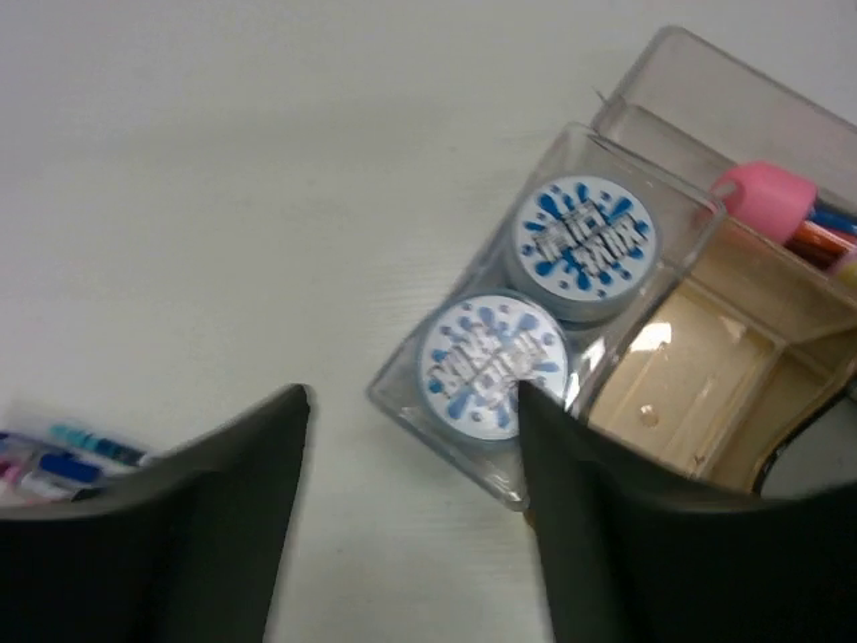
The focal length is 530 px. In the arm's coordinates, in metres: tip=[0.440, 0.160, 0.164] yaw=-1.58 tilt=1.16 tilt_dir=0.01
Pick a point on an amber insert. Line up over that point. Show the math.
Amber insert: pixel (751, 344)
Going straight down, the gripper lands at: (423, 418)
Error right in the picture ≈ 0.175 m
Error up in the picture ≈ 0.046 m
Picture right, in the arm's axes = (cos(yaw), sin(yaw)) = (cos(-1.58), sin(-1.58)) = (-0.009, -1.000)
Picture up, in the arm's axes = (-sin(yaw), cos(yaw)) = (1.000, -0.009)
Move = error right × picture right + error up × picture up = 0.175 × (-0.009, -1.000) + 0.046 × (1.000, -0.009) = (0.044, -0.175) m
New position = tip + move = (0.440, 0.160) + (0.044, -0.175) = (0.484, -0.015) m
Distance to move = √(0.044² + (-0.175)²) = 0.180 m
Lined up before the move (within 0.02 m)? 0.180 ≥ 0.02, so no
